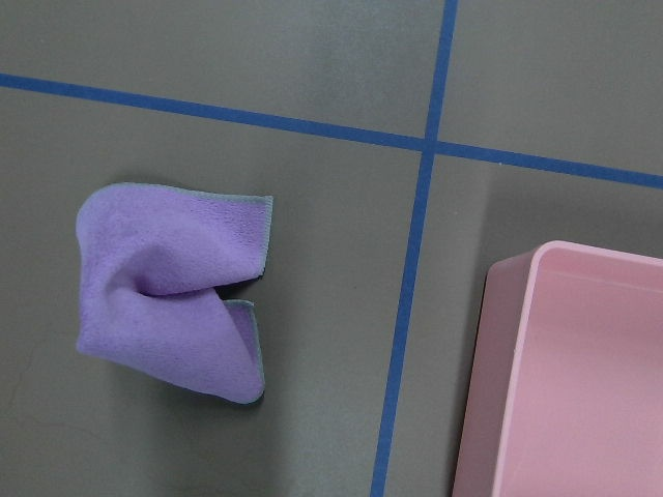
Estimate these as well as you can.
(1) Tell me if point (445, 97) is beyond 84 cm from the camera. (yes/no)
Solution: No.
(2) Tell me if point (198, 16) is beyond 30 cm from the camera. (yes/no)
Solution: Yes.
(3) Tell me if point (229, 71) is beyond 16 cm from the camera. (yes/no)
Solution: Yes.
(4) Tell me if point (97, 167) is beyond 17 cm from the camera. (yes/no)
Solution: Yes.
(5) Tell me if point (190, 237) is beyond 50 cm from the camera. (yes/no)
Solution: No.
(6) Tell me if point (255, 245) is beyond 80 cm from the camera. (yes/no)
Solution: No.
